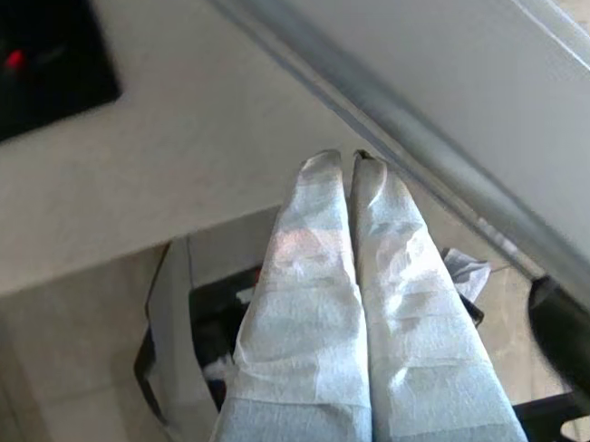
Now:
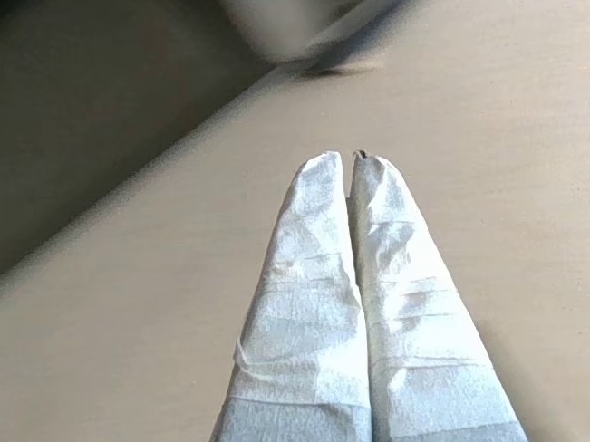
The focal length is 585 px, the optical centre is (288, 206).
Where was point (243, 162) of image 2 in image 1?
out of view
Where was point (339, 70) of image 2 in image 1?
out of view
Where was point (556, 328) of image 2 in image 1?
out of view
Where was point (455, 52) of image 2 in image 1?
out of view
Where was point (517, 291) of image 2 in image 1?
out of view
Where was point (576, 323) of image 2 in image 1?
out of view
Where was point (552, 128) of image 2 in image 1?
out of view
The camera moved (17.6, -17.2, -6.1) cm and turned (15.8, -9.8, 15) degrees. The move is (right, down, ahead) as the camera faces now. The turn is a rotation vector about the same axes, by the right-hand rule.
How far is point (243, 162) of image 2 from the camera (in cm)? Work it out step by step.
Same point in image 1: out of view, so can't triangulate
Depth: about 41.0 cm
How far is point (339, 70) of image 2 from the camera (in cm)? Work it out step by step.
Same point in image 1: out of view, so can't triangulate
Depth: about 42.1 cm
